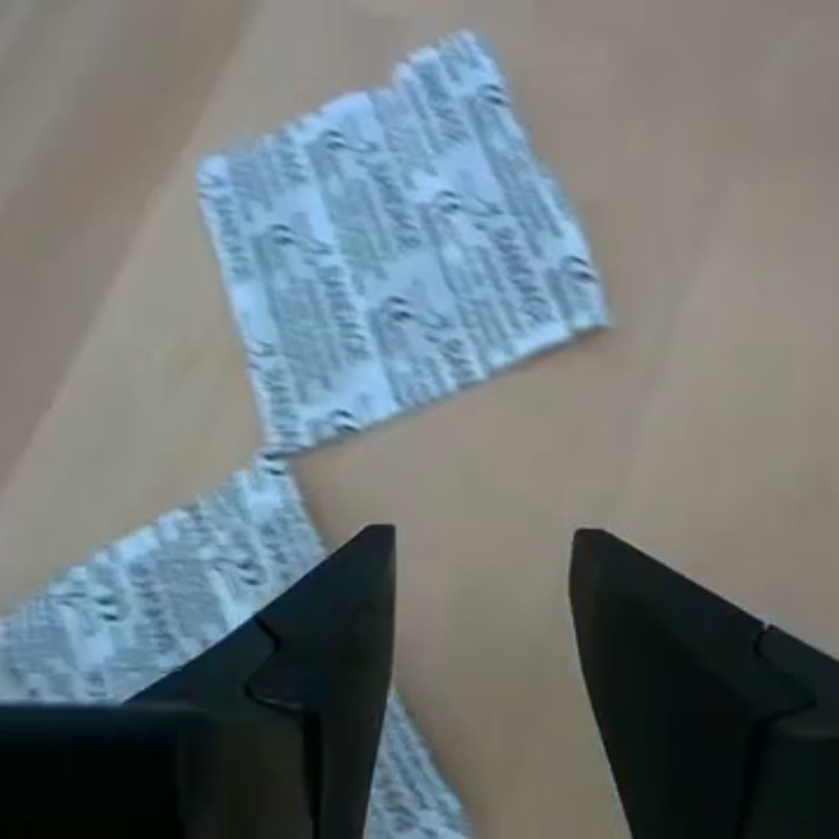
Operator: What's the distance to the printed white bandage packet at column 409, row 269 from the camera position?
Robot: roughly 18.2 cm
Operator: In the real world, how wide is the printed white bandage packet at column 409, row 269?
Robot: roughly 8.4 cm
